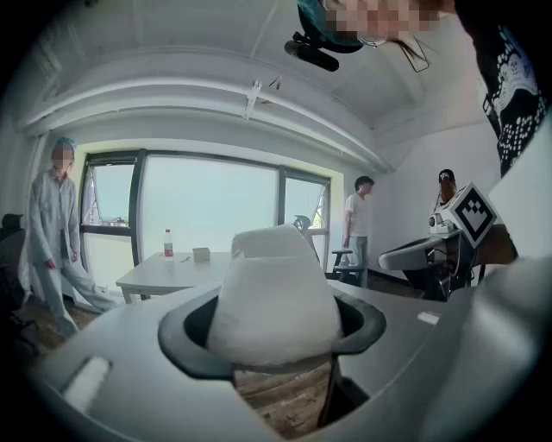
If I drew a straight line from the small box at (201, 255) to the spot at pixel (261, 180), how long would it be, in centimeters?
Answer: 115.7 centimeters.
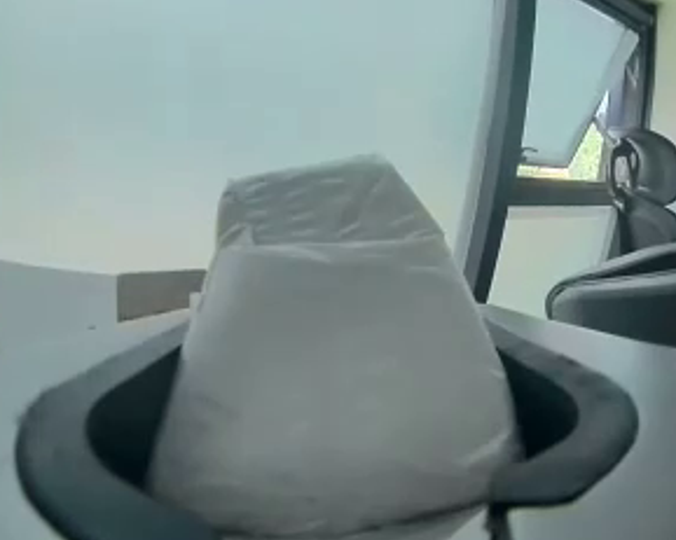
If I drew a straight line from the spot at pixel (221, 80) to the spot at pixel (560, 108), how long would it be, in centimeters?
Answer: 142.4 centimeters.
